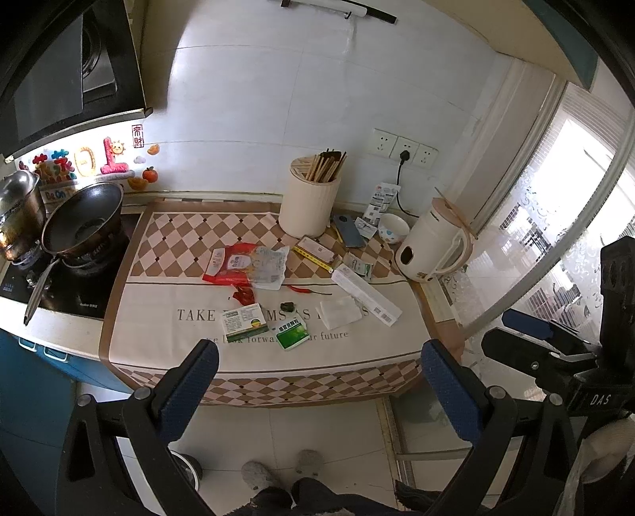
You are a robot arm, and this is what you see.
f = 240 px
(1) What's the range from the camera to the counter mat at pixel <159, 314>?
Solution: 0.465m
(2) What's the range from the camera to the spot at pixel <269, 309>?
Solution: 0.553m
(3) What's the range from the camera to the spot at pixel <132, 206>?
Solution: 0.635m
(4) What's the range from the camera to the spot at pixel <170, 399>?
Solution: 0.070m
(5) What's the range from the camera to the spot at pixel <418, 455>?
Solution: 0.766m
(6) What's the range from the camera to the spot at pixel <490, 194>?
Solution: 0.627m
